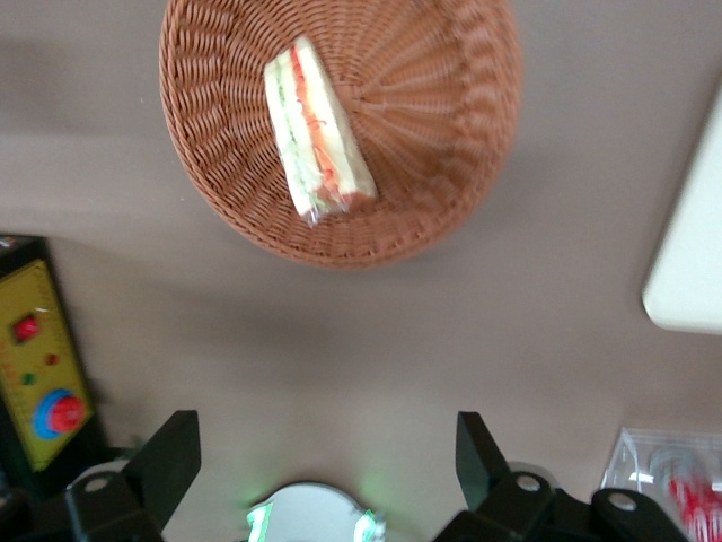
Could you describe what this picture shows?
A robot gripper's view looks down on a grey surface with a wrapped sandwich in a round woven basket, a yellow and black control box on the left, and a white object on the right.
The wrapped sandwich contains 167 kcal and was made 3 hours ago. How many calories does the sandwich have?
The sandwich has 167 kcal.
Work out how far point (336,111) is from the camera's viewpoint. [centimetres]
~34.9 centimeters.
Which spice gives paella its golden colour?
Saffron
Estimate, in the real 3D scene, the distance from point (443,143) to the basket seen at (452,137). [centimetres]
~1.0 centimeters.
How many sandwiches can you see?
There is one sandwich.
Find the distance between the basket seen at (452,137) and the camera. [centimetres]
~40.1 centimeters.
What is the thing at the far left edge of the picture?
A yellow and black control box
